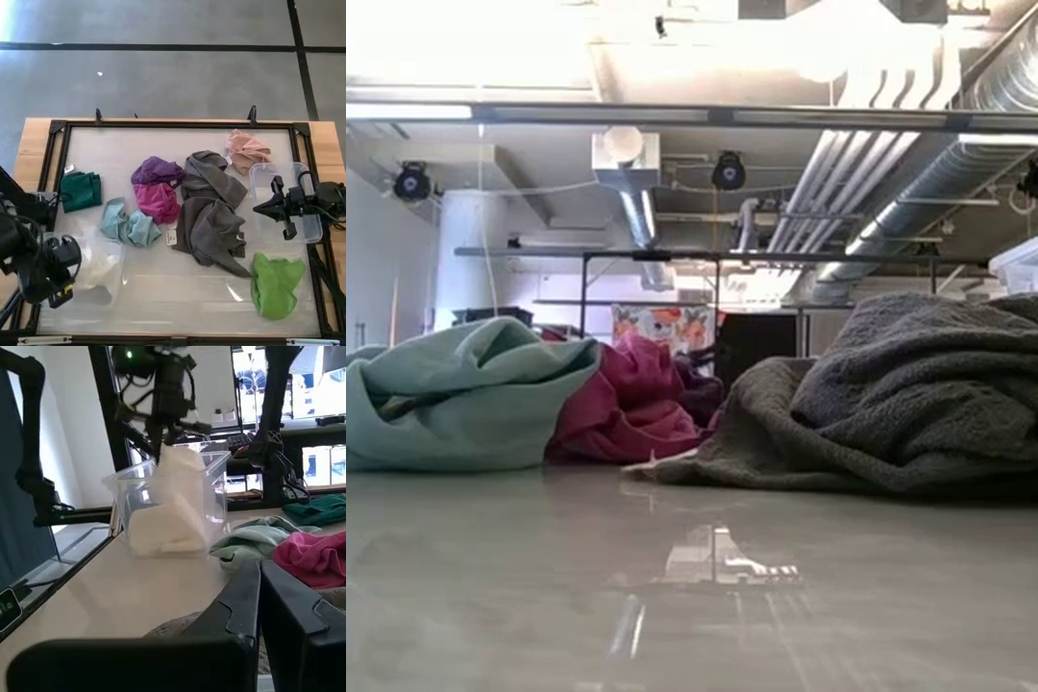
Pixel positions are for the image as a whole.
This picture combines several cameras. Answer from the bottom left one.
please estimate depth for the white towel at (170, 499)
The camera is 538 millimeters from the white towel at (170, 499).
Range to the surface at (14, 458)?
Maybe 2521 millimeters.
Find the depth of the surface at (212, 365).
Around 3038 millimeters.
distance from camera to the surface at (46, 610)?
It's about 473 millimeters away.
